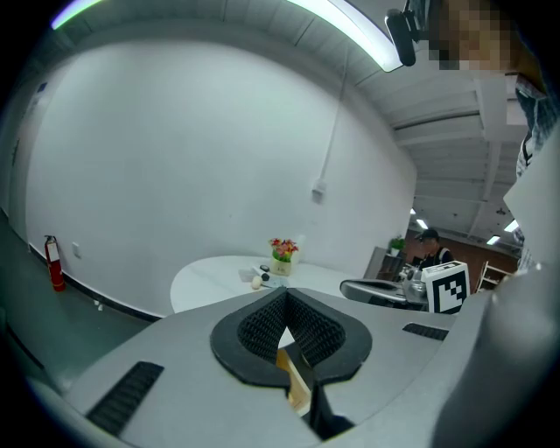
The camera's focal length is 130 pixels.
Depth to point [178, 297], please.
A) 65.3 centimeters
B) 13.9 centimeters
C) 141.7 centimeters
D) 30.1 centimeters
D
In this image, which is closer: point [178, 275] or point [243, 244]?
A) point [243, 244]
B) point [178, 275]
B
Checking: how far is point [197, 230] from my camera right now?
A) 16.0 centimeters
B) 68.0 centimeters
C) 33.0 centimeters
B
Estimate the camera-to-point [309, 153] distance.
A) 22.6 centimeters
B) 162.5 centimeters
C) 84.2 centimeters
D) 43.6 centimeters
C
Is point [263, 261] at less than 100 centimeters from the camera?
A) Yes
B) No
A
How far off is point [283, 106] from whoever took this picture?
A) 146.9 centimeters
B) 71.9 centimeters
B
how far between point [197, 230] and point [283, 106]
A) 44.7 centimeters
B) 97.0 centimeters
B
